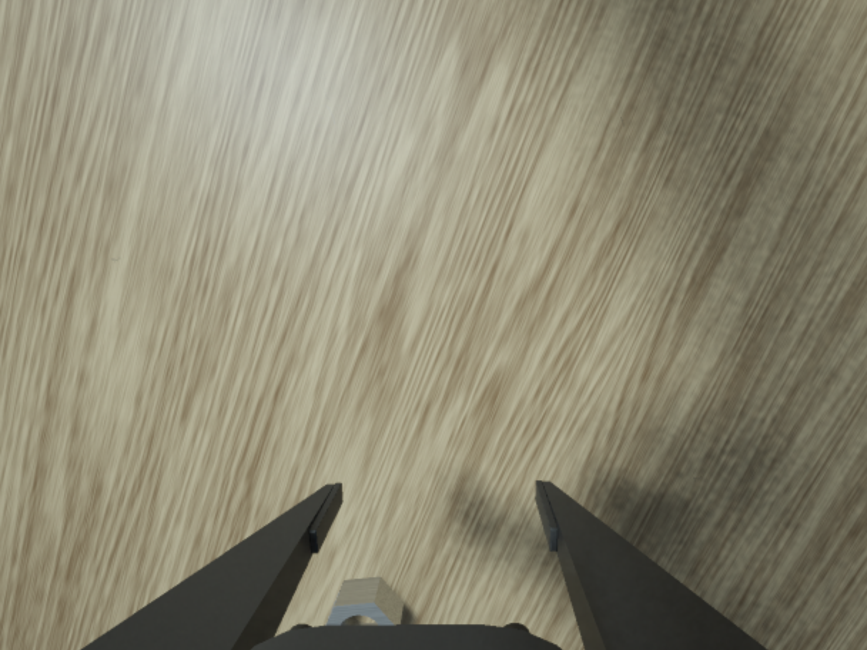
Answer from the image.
Prompt: I need the distance from the fingertips to the nut. (Unit: cm) Tell me briefly.
Response: 14.2 cm away.

Prompt: The spot at pixel (13,513), left of the hand or right of it? Answer in a sentence.
Response: I'm going with left.

Prompt: lateral/vertical alignment correction for the spot at pixel (759,100)
(Unit: cm) Answer in a sentence.
Response: The offset is 14.8 cm to the right and 14.9 cm up.

Prompt: how far in front of the tool tip is the spot at pixel (759,100), along the approach
(Unit: cm) Tell me briefly.
Response: 9.5 cm.

Prompt: Is the spot at pixel (74,368) still farther away than 6 cm along the line the tool tip is pointing?
Response: yep

